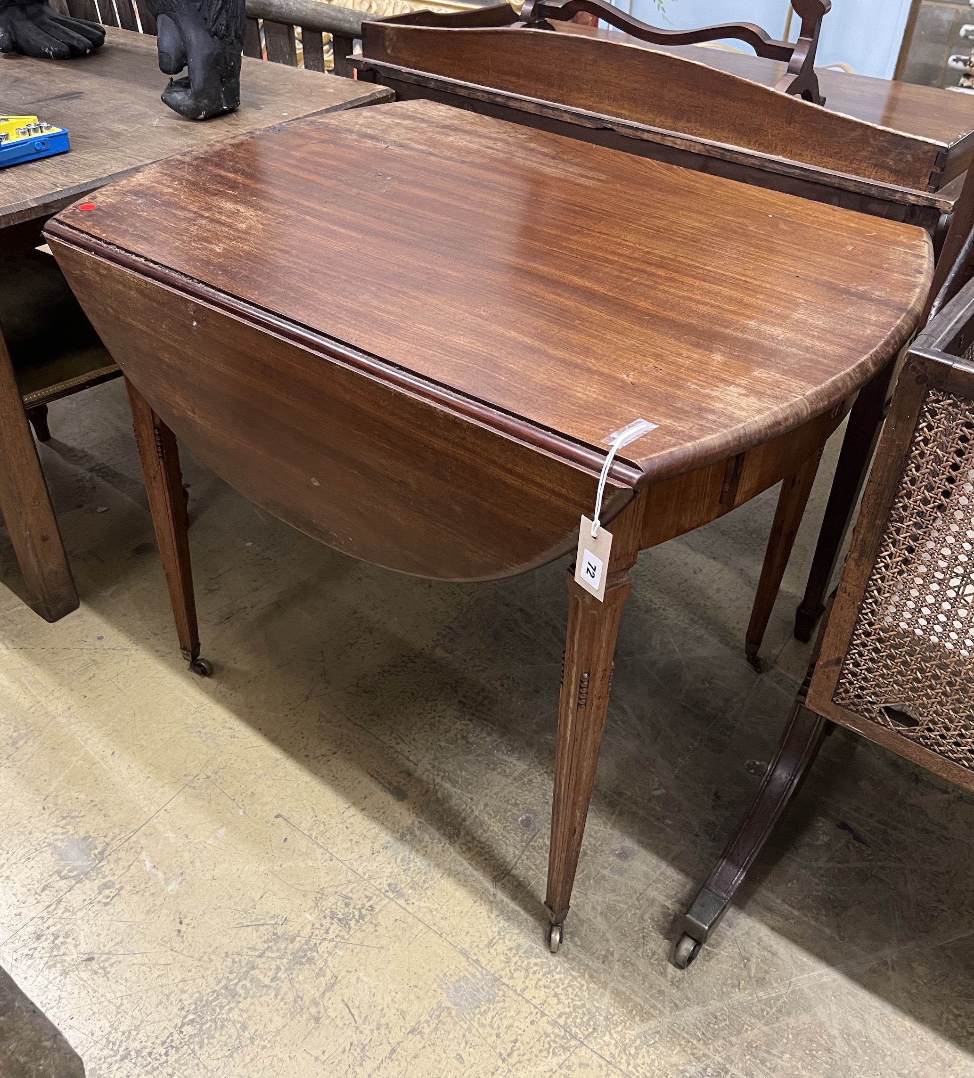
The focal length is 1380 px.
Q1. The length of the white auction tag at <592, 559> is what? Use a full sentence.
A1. The span of the white auction tag at <592, 559> along its longest direction is 0.09 meters.

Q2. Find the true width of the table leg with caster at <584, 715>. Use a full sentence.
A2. In reality, the table leg with caster at <584, 715> is 0.05 meters wide.

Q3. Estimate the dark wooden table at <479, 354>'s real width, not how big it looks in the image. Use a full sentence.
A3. In reality, the dark wooden table at <479, 354> is 0.91 meters wide.

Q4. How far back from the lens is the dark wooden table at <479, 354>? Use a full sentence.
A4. Seen from the camera, the dark wooden table at <479, 354> lies at a depth of 1.49 meters.

